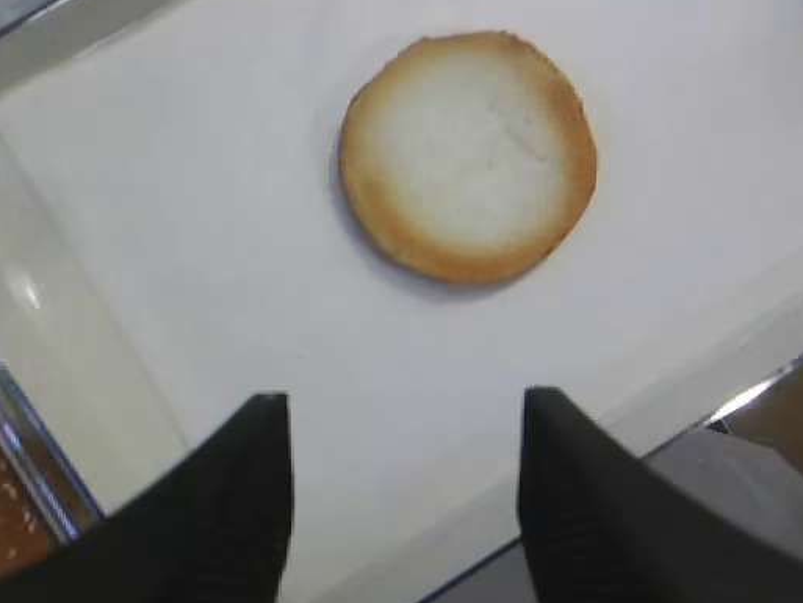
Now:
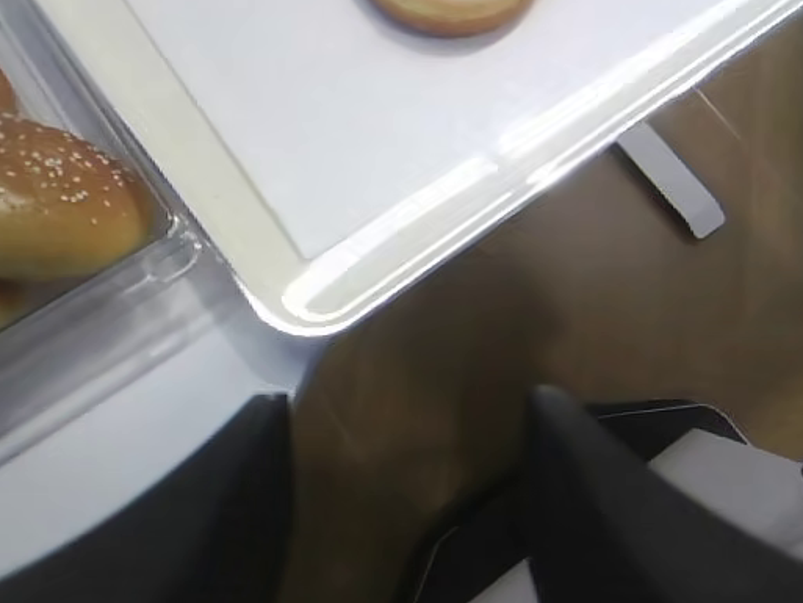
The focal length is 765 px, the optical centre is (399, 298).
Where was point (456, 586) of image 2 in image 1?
hidden
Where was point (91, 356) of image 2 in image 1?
out of view
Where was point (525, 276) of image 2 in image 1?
hidden
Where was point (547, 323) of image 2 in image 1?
hidden
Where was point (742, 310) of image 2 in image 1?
hidden
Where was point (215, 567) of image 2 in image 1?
on the gripper
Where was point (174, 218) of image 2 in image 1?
hidden
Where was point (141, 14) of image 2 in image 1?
[62, 222]
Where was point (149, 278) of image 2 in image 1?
hidden
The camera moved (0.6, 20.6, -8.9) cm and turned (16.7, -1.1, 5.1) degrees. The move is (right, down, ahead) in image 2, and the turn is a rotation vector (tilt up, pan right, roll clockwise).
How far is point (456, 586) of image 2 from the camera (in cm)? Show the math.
Match in image 1: hidden, so can't triangulate
Depth by eye ≈ 96.2 cm
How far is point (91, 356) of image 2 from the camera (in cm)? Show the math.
Match in image 1: out of view, so can't triangulate
Depth by eye ≈ 33.0 cm
